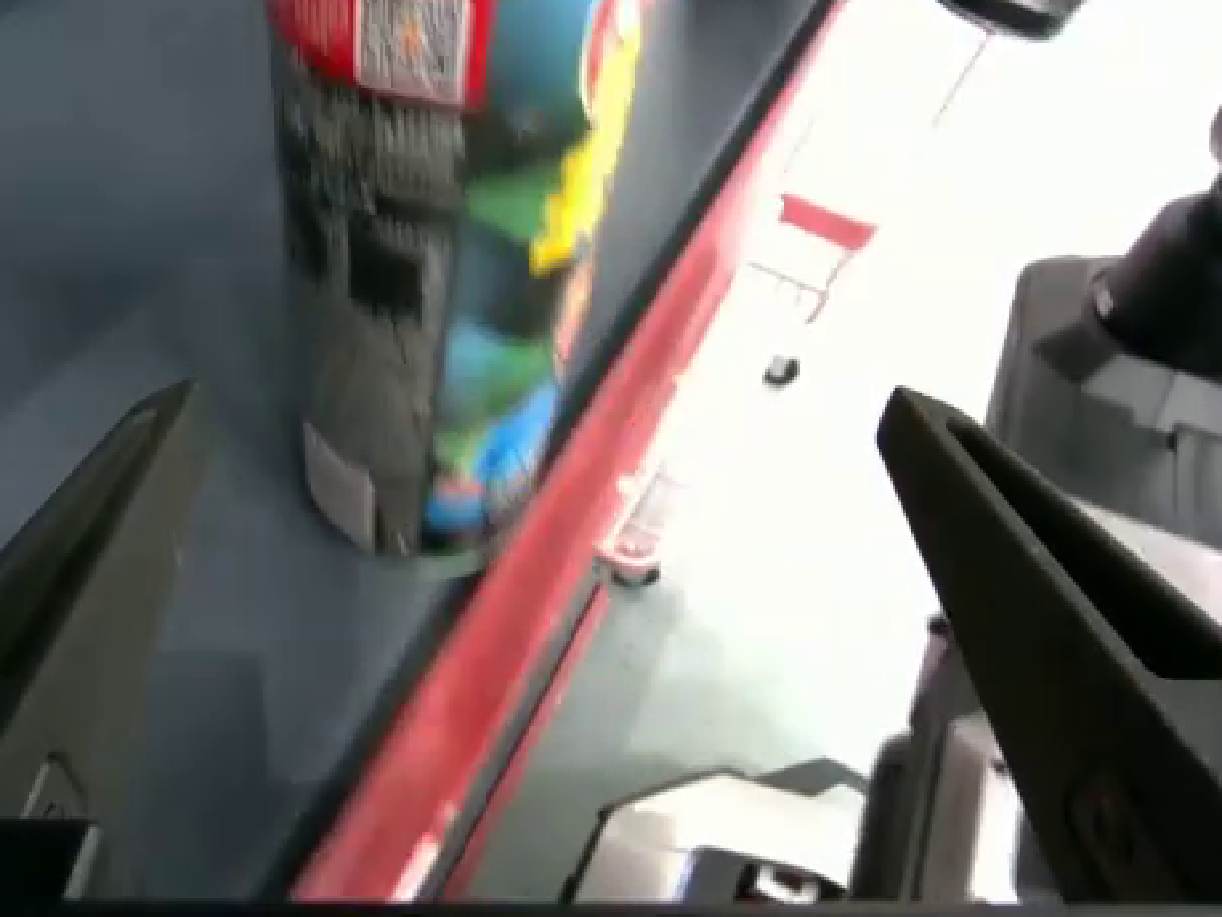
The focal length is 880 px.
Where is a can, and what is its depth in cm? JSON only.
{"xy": [452, 62], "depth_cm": 12.5}
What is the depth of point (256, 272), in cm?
29.6
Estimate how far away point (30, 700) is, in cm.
7.5
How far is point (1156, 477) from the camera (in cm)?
45.2
